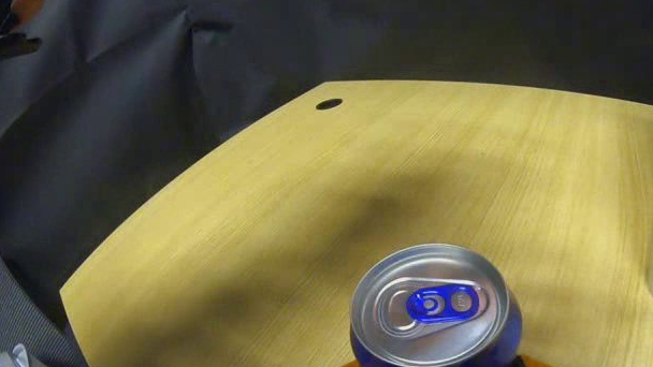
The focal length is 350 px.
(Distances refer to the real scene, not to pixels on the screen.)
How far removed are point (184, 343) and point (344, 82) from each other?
62.6 cm

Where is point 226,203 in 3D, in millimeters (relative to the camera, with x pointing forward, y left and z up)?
(439, 129, -23)

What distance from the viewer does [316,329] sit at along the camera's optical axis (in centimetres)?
23.0

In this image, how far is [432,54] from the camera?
0.59 meters

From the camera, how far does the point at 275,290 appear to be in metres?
0.28

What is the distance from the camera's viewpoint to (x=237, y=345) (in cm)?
24.2

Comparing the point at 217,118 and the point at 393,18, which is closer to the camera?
the point at 393,18

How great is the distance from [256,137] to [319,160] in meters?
0.19

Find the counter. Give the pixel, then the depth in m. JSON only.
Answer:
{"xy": [285, 231], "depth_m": 0.346}

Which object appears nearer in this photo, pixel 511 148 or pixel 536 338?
pixel 536 338

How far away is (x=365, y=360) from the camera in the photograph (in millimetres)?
102

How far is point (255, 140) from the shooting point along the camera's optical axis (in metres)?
0.59

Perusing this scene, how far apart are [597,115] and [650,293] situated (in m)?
0.32

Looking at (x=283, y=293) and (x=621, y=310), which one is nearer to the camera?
(x=621, y=310)

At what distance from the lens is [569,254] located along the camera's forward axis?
0.20 m

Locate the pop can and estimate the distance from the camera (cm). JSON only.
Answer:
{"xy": [436, 327], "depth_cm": 9.5}

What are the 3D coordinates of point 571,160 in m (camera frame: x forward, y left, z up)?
(0.296, -0.243, 0.037)

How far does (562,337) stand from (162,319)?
1.109ft

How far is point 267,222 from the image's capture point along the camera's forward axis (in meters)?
0.37
